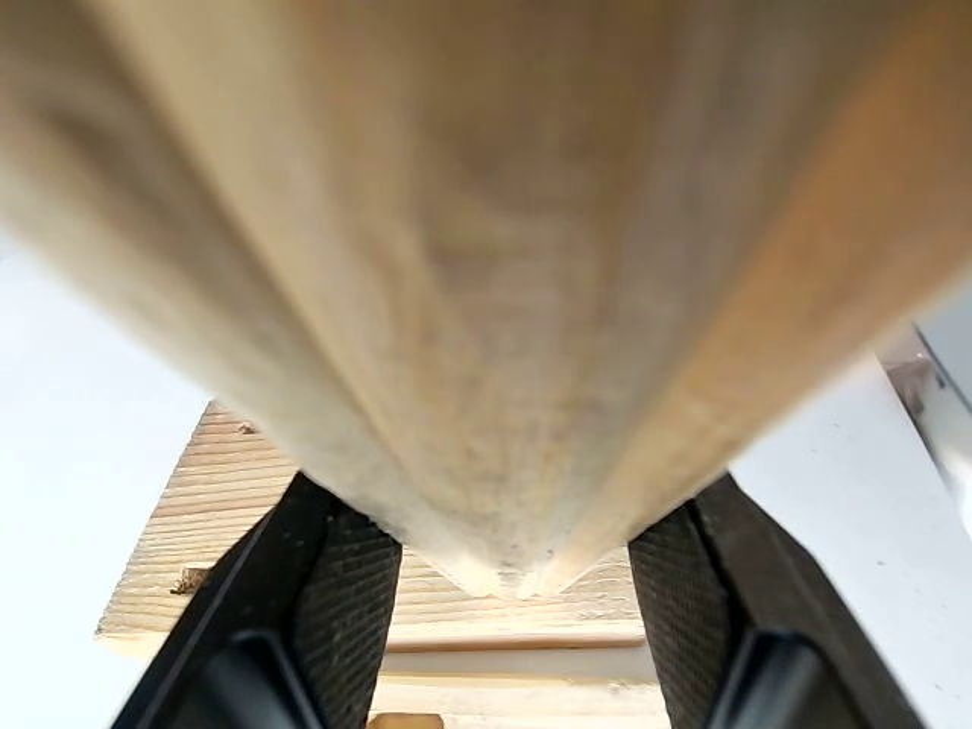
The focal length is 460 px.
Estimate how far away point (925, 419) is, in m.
0.233
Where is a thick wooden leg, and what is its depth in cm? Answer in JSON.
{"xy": [486, 272], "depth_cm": 3.9}
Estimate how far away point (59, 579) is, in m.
0.246
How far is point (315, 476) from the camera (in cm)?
6.5
